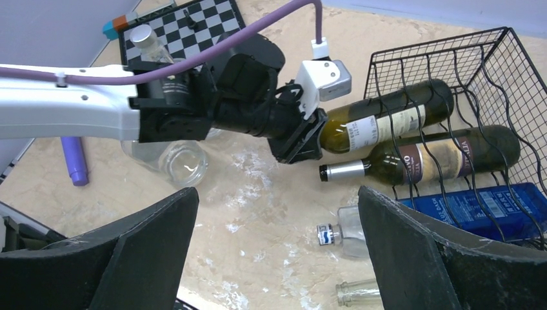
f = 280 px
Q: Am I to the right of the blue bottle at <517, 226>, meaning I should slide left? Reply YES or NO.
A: NO.
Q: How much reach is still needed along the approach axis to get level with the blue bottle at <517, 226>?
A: About 4.0 inches, forward only.
